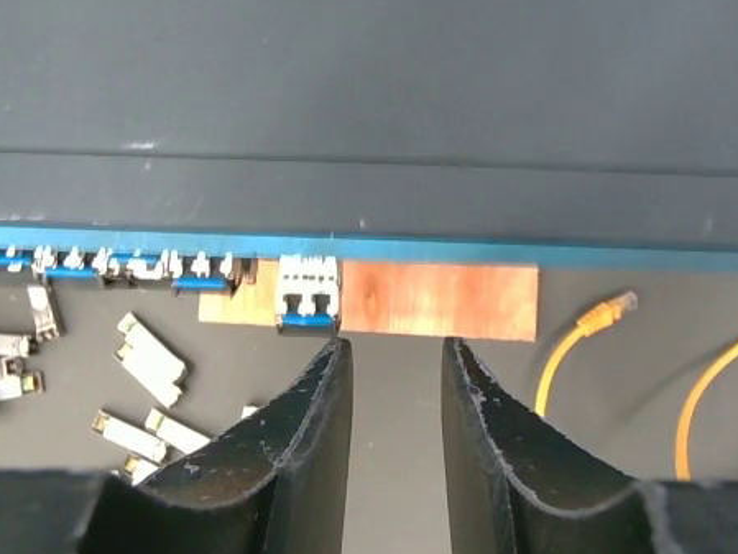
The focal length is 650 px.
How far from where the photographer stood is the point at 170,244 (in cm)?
13.8

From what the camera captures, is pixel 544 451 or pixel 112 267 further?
pixel 112 267

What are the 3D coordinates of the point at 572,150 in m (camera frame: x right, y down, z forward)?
(0.043, -0.026, 0.132)

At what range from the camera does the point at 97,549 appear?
0.034m

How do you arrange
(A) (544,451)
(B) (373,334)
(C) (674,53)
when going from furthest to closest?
(B) (373,334)
(C) (674,53)
(A) (544,451)

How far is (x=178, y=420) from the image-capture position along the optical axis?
0.440 meters

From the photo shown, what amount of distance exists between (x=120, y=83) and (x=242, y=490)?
4.01 inches

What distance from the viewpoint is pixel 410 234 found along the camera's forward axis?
5.27 inches

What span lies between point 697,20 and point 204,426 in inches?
15.29

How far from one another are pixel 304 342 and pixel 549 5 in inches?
12.94

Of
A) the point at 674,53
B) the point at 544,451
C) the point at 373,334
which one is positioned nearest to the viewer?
the point at 544,451

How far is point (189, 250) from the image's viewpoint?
0.138 metres

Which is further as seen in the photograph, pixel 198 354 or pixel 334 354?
pixel 198 354

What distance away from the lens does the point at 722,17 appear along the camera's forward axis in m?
0.129

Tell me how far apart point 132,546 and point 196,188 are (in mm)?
108

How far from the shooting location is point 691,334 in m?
0.408

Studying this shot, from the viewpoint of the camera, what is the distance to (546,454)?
0.082 metres

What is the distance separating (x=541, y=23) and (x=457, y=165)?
0.114 feet

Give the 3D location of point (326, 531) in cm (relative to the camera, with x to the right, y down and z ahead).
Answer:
(-0.6, 3.7, 9.4)

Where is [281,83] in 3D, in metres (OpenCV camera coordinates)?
(-0.018, -0.041, 0.136)

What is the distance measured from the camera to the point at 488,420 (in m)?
0.094

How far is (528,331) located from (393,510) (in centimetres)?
14.6
